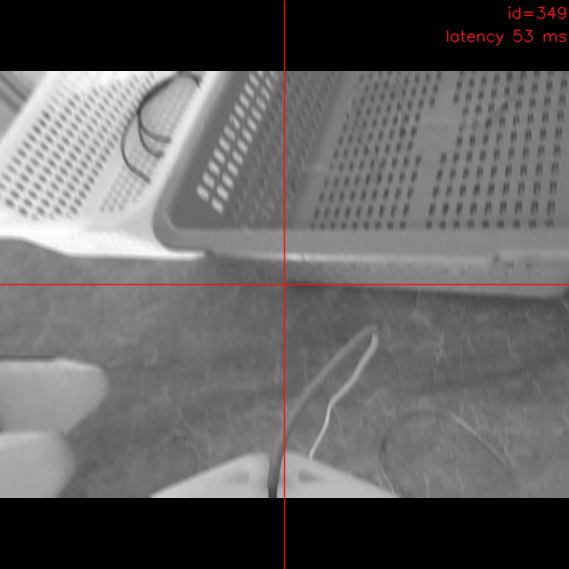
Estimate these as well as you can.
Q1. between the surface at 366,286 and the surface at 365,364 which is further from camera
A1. The surface at 366,286.

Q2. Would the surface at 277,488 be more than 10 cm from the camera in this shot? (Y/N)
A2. N

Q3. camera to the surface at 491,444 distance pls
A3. Maybe 24.4 cm.

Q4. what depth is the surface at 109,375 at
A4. 39.2 cm.

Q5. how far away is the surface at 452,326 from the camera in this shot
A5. Around 28.5 cm.

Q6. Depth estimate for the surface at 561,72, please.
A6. I'd estimate 33.9 cm.

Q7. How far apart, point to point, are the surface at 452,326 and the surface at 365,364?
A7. I get 5.8 cm.

